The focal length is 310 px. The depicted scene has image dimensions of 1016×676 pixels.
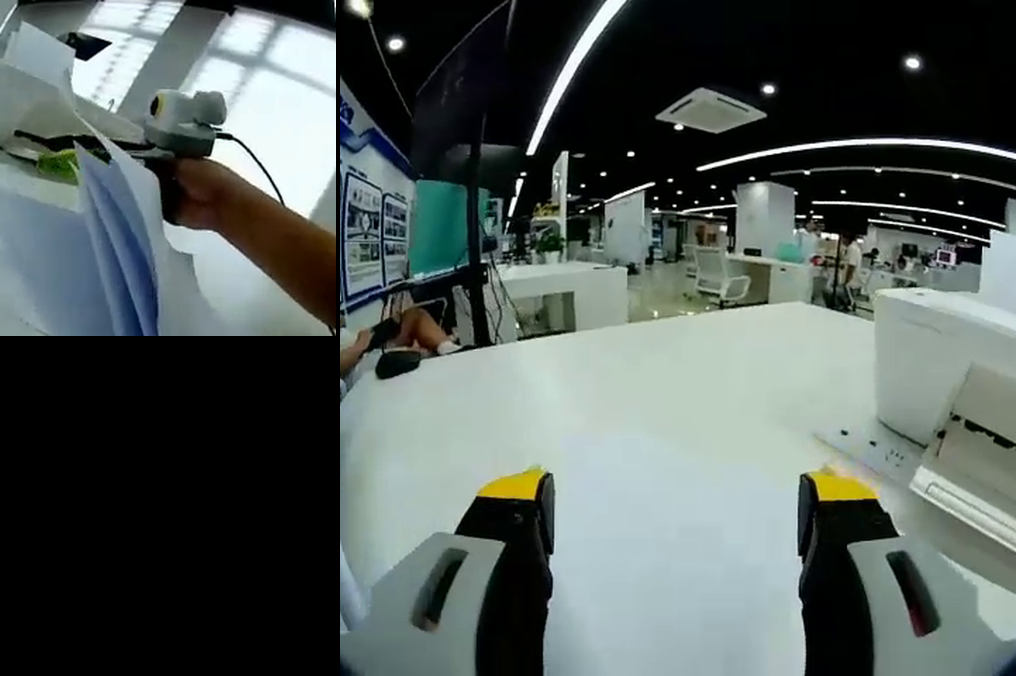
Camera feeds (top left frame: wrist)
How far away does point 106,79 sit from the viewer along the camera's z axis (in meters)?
3.819

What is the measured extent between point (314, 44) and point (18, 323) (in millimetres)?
3198

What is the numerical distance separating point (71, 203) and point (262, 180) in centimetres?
235.1

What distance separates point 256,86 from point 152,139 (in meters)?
2.739

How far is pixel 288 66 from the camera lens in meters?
2.712

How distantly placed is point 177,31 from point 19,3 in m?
4.711

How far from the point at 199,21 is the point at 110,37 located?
1.332m

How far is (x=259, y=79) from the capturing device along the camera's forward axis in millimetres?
2821

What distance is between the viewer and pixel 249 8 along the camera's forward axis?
3066 millimetres

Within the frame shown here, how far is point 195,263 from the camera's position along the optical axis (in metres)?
0.463

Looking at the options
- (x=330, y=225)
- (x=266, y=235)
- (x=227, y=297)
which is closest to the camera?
(x=266, y=235)

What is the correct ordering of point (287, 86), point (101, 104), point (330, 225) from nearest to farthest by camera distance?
1. point (330, 225)
2. point (287, 86)
3. point (101, 104)

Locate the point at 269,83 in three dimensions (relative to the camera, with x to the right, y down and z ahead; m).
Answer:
(0.942, -0.829, 2.760)

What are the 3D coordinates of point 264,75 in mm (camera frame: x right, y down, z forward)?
(917, -930, 2807)

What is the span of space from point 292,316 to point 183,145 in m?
0.351

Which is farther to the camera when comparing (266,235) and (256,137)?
(256,137)

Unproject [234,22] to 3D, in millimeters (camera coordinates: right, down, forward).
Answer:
(706, -1650, 3119)

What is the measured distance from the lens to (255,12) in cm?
303.0

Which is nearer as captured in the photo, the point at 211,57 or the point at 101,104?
the point at 211,57

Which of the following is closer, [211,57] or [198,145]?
[198,145]

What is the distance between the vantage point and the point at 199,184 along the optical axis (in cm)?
31.5

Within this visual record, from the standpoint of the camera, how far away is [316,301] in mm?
278

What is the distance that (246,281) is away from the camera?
1.672ft
